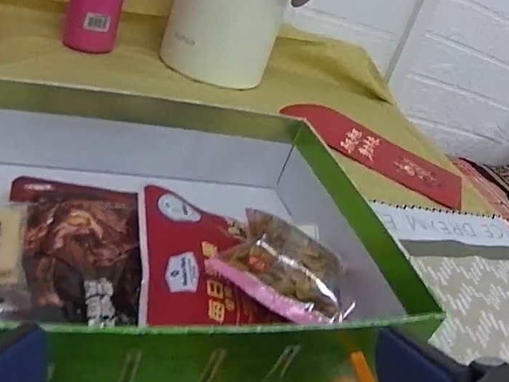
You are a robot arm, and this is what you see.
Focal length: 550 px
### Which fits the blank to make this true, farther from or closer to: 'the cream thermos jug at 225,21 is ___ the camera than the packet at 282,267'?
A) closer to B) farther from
B

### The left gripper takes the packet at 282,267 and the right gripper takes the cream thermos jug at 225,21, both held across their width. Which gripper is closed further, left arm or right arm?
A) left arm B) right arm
A

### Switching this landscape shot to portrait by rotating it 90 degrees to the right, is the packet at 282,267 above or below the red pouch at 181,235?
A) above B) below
B

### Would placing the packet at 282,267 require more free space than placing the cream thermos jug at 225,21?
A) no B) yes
A

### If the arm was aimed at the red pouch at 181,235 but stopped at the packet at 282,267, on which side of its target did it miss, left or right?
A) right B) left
A

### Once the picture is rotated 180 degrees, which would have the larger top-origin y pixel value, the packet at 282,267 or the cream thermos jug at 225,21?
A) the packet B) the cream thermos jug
B

